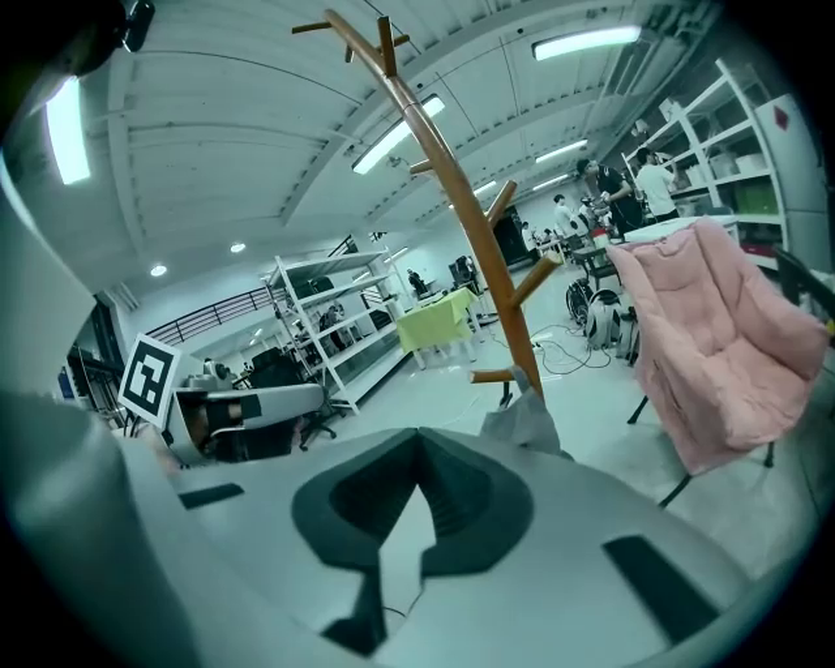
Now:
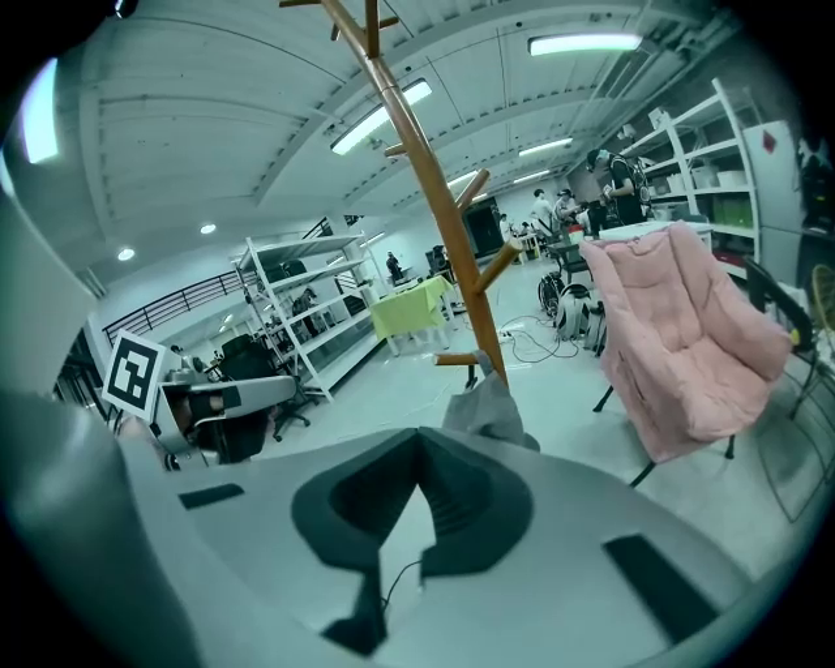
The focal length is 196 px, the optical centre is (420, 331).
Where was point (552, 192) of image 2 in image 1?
[572, 196]
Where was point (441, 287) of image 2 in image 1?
[466, 299]
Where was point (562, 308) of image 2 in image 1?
[592, 316]
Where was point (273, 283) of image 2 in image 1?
[302, 299]
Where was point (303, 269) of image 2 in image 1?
[330, 285]
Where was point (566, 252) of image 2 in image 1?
[592, 257]
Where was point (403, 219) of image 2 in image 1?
[426, 234]
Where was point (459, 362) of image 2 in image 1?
[495, 378]
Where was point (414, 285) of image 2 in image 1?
[439, 298]
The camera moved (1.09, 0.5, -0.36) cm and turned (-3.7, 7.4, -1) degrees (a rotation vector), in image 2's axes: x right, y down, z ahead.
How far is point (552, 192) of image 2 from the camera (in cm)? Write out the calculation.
Same point in image 1: (572, 196)
Lens distortion: too large to triangulate
Estimated depth ≈ 389.8 cm
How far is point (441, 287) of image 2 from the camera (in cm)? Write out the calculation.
Same point in image 1: (466, 299)
Lens distortion: small
Corrected for the turn = (466, 299) rotated by (3.7, -7.4, 1) degrees = (441, 287)
Parallax in x = 441 - 441 = 0 px, too small to triangulate
Estimated depth ≈ 221.9 cm
